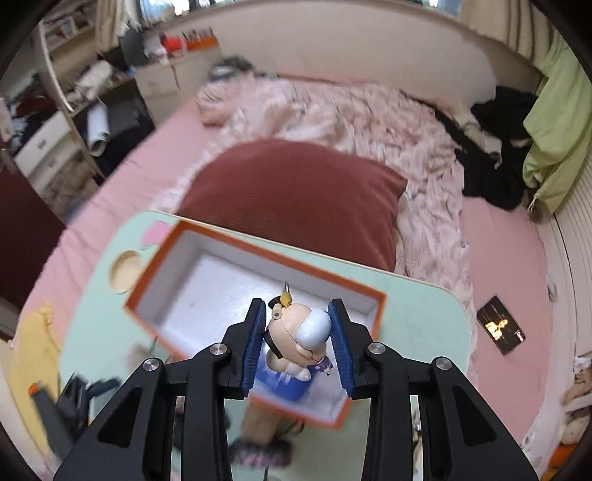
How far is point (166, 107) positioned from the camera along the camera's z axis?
3.359 ft

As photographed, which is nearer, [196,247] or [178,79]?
[196,247]

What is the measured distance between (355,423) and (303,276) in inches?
6.75

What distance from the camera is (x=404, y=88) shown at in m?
0.878

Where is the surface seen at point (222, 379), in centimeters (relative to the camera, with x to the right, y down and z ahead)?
(-2.4, 4.3, 6.4)

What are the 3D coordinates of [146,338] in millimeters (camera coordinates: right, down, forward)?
(-194, 117, 236)

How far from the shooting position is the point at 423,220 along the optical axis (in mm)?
490

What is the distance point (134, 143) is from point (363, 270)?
66.92 inches

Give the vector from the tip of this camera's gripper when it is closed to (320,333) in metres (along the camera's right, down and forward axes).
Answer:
(0.011, 0.002, -0.031)

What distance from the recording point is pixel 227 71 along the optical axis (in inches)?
39.03

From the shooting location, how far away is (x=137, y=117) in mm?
1108

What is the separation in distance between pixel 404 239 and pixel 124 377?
1.831 feet

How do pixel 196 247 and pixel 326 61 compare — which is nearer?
pixel 196 247

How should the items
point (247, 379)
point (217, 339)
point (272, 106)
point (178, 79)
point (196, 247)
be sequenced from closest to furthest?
point (247, 379) → point (217, 339) → point (196, 247) → point (272, 106) → point (178, 79)

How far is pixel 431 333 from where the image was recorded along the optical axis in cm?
22.6

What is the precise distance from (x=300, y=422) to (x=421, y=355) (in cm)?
15.5

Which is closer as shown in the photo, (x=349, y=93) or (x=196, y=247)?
(x=196, y=247)

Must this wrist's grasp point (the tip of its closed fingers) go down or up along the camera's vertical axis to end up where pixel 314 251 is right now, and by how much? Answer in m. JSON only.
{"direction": "up", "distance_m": 0.033}

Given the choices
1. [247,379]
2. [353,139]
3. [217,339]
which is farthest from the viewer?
[353,139]

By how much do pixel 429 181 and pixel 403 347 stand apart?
54.6 centimetres

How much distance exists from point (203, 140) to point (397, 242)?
2.547 feet

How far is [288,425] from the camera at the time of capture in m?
0.185

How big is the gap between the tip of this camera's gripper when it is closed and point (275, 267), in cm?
11.7

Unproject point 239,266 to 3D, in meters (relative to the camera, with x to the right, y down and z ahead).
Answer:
(-0.070, 0.023, 0.282)

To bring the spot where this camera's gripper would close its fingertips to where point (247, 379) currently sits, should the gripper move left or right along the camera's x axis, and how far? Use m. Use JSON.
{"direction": "left", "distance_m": 0.017}

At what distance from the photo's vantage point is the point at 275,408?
0.146 metres

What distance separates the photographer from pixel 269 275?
27.0cm
